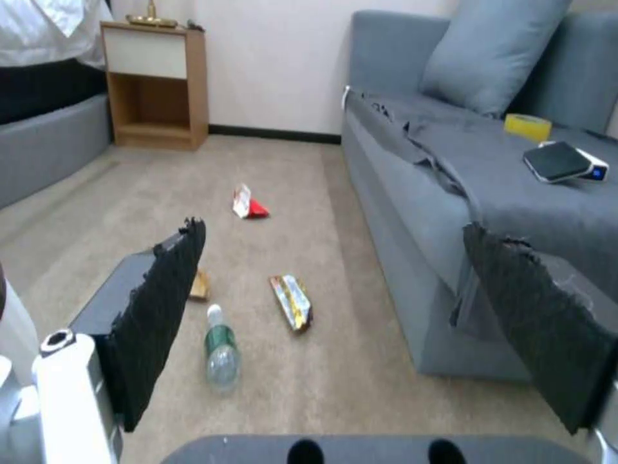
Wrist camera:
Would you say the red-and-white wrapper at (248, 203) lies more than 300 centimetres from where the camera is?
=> no
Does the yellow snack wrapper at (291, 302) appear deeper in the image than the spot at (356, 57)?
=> no
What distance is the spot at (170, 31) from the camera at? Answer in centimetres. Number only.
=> 144.1
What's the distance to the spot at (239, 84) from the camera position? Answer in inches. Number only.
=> 72.8
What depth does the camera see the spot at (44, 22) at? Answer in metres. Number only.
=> 1.125
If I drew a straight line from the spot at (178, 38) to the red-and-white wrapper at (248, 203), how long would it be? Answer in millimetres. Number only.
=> 806
